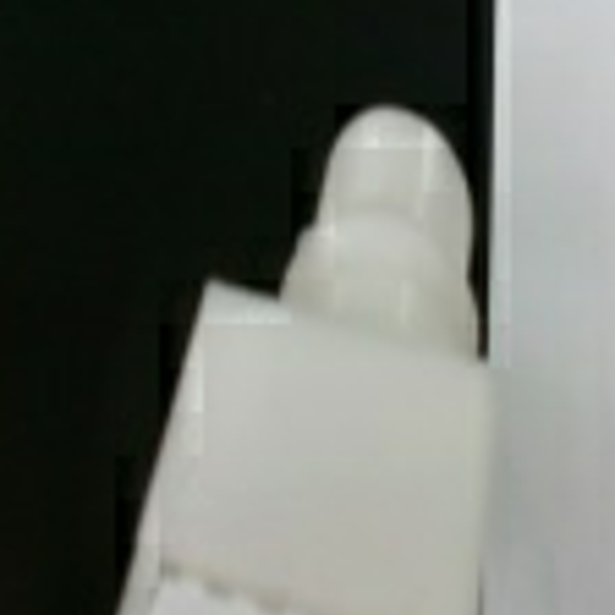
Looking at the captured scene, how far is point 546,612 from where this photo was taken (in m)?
0.11

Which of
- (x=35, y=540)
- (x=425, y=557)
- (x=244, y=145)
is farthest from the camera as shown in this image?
(x=244, y=145)

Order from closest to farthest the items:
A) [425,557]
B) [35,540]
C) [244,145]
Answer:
[425,557] → [35,540] → [244,145]

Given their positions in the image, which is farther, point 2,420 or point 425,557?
point 2,420

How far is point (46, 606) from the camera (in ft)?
0.37

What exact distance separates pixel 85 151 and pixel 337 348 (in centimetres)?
7.5

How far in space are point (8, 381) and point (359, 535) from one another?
0.223 ft

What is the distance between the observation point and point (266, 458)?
81 millimetres

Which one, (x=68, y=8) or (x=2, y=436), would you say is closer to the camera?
(x=2, y=436)

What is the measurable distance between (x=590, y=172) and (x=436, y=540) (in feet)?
0.24

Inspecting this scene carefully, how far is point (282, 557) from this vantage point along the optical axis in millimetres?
78

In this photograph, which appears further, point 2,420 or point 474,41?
point 474,41

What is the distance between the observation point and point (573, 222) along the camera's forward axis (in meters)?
0.13

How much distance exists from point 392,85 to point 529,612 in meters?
0.06

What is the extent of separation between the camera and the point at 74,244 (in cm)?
13.7

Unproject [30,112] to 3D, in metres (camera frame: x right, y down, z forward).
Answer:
(-0.046, -0.018, 0.150)

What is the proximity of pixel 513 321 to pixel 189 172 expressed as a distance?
54 mm

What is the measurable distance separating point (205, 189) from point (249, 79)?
0.055 ft

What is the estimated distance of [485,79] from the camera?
149 mm

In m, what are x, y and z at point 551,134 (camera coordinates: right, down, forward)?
(0.041, -0.016, 0.142)

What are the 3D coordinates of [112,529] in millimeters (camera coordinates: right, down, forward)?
(-25, 16, 116)

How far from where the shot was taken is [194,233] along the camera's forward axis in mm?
137

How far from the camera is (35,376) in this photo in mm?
127
